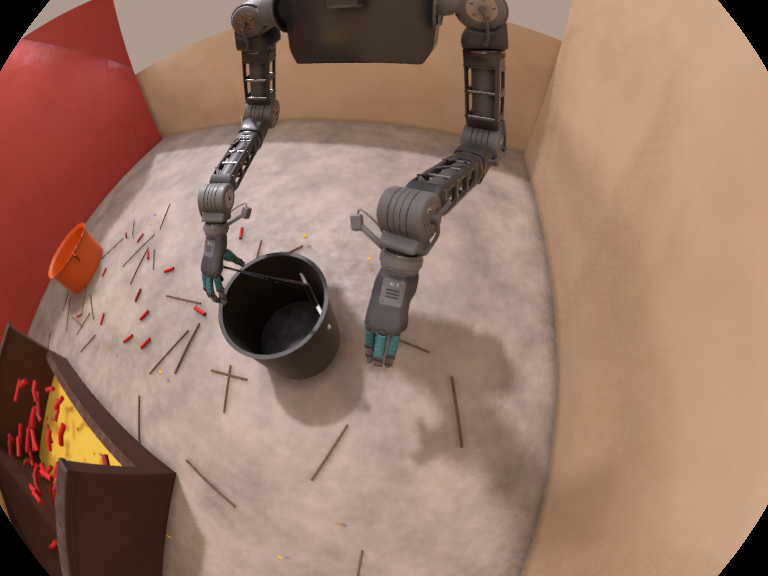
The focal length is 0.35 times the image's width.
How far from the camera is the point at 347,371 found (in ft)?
2.856

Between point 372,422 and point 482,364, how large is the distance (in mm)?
434

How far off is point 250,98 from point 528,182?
160.8cm

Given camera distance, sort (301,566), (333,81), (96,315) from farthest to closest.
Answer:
(333,81) > (96,315) > (301,566)

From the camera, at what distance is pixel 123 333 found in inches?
34.62

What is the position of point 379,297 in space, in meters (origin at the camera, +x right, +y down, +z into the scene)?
(-0.007, 0.014, 0.391)

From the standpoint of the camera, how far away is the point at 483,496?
0.643m

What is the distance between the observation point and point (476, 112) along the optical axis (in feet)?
1.532

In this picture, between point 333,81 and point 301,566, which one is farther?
point 333,81

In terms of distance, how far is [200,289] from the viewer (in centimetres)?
102.1

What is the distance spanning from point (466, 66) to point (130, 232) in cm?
213.3

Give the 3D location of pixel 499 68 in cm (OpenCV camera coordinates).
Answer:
(22.5, -42.8, 35.9)

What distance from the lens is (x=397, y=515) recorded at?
0.620 m

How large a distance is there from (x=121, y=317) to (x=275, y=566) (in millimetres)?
1373

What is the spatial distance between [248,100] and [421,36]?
50.0cm

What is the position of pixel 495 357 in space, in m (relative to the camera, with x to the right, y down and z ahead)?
(0.410, 0.256, 0.897)

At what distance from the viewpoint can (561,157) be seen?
40.96 inches

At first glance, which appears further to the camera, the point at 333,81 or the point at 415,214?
the point at 333,81

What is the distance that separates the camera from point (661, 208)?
41.0 centimetres

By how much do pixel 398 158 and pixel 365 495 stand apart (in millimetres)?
1694

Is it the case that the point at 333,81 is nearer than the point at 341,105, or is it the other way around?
the point at 333,81

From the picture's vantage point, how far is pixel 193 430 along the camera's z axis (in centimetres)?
71.4

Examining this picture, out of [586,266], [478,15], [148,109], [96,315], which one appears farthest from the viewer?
[148,109]
